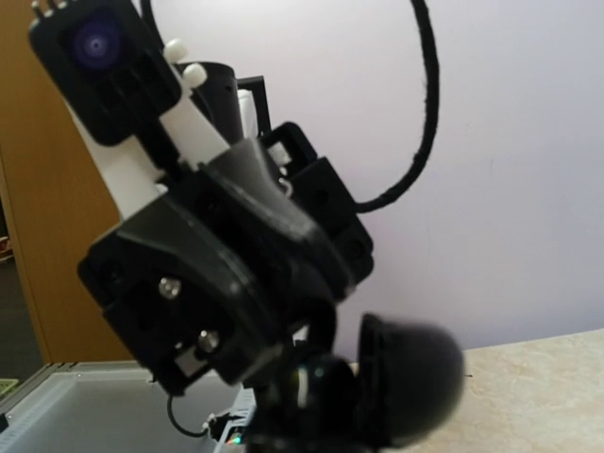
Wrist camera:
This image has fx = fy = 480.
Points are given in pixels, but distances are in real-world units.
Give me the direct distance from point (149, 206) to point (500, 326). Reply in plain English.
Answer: The 3D distance between point (149, 206) and point (500, 326) comes to 78.5cm.
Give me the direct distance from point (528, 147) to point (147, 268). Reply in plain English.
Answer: The 3D distance between point (528, 147) and point (147, 268) comes to 73.9cm.
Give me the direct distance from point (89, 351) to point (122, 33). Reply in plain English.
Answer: The 3D distance between point (89, 351) and point (122, 33) comes to 155.9cm.
